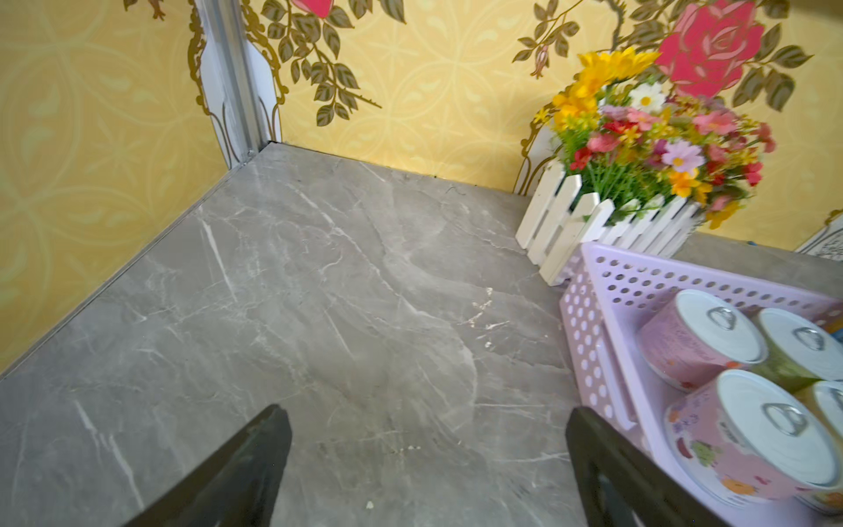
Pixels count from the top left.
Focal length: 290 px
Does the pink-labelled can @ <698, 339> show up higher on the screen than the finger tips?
Yes
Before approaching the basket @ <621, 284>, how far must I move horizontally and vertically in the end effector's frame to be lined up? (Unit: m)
Right by 0.216 meters and down by 0.083 meters
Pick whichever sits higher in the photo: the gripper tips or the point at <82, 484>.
The gripper tips
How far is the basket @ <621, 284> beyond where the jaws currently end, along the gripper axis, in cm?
21.0 centimeters
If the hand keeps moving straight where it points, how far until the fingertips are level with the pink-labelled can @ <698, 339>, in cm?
14.4 centimeters
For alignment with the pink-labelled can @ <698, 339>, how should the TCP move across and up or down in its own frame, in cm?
Right by 25.1 centimeters and down by 9.7 centimeters
